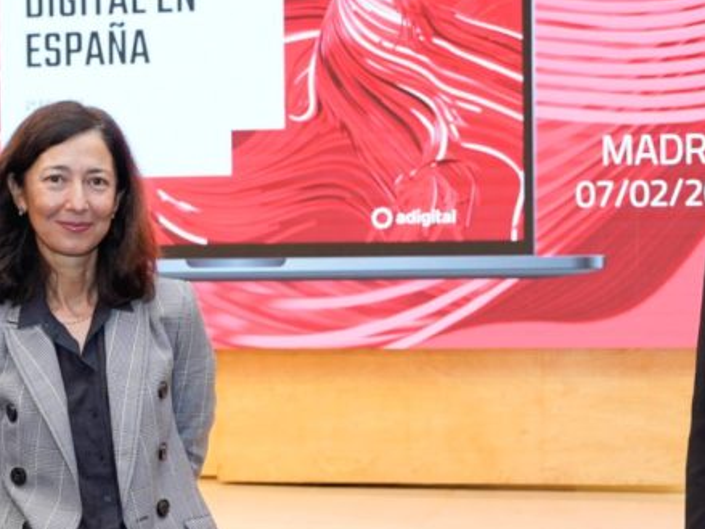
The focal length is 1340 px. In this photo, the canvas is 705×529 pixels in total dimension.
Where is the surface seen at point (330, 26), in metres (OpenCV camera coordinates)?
(-0.07, -0.79, 4.47)

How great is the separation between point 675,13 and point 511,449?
5.11 ft

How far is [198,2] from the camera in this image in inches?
175

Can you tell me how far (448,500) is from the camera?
4450 millimetres

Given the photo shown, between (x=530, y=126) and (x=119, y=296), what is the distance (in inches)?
108

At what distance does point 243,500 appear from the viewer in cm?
450

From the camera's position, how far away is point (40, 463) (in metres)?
1.67

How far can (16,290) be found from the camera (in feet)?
5.75

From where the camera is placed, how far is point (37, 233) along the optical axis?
5.81 ft

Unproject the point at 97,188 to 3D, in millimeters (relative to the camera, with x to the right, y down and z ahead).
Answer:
(-322, -96, 1720)

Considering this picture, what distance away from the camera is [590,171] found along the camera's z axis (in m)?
4.40

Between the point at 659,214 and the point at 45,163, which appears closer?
the point at 45,163

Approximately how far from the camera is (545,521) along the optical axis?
13.5ft

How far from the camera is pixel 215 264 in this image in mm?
4589

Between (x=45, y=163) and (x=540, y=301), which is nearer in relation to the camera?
(x=45, y=163)

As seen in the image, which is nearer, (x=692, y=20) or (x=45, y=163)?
(x=45, y=163)

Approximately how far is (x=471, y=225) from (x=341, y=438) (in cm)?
89

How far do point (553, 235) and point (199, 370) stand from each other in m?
2.77

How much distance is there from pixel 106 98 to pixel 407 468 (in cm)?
162

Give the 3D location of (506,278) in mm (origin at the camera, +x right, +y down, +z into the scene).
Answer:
(515, 48, 4454)

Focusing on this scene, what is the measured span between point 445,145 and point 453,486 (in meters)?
1.20
